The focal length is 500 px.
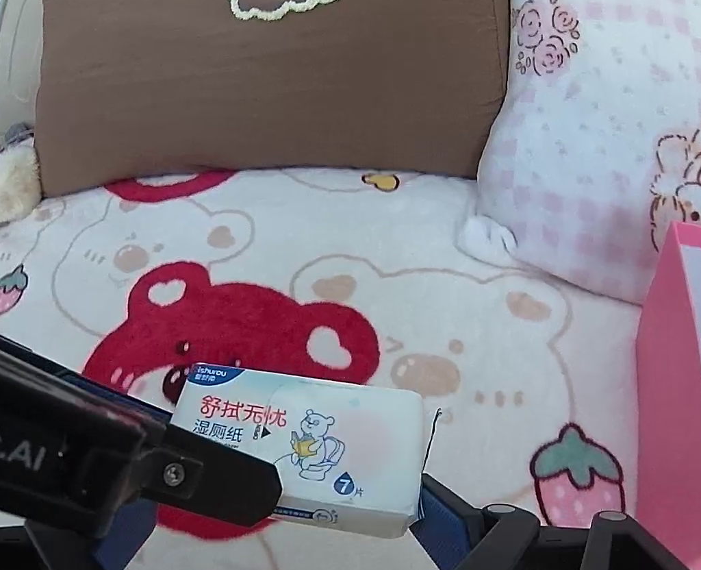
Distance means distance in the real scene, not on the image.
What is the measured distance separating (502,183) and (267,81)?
0.251 meters

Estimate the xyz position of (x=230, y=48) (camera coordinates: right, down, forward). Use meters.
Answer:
(-0.114, -0.249, 0.480)

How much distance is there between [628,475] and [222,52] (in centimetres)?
51.1

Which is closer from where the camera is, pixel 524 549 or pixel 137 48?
pixel 524 549

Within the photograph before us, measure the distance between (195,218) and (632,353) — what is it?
0.425 metres

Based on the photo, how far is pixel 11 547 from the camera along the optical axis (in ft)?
0.219

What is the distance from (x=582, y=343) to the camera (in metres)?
0.344

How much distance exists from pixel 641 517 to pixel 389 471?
0.209 meters

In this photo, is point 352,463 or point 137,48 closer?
point 352,463

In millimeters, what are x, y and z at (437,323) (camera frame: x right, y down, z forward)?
(65, 28, 377)

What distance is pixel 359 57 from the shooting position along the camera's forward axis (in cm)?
44.7

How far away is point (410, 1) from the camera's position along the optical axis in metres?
0.407

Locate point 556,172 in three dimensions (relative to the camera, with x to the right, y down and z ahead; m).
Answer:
(0.160, -0.090, 0.368)

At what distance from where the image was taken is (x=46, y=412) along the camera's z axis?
2.23 inches

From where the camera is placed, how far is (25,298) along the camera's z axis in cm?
46.8

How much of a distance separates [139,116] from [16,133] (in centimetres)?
63.1

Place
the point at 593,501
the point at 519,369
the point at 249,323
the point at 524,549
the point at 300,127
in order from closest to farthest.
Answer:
1. the point at 524,549
2. the point at 593,501
3. the point at 519,369
4. the point at 249,323
5. the point at 300,127

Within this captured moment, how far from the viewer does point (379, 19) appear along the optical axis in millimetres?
422

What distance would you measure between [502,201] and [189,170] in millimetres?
363

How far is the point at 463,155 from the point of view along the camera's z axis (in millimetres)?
483

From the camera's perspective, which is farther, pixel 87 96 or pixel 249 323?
pixel 87 96

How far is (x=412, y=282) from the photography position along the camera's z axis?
409mm

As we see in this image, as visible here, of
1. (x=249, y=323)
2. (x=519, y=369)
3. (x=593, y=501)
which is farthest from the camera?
(x=249, y=323)
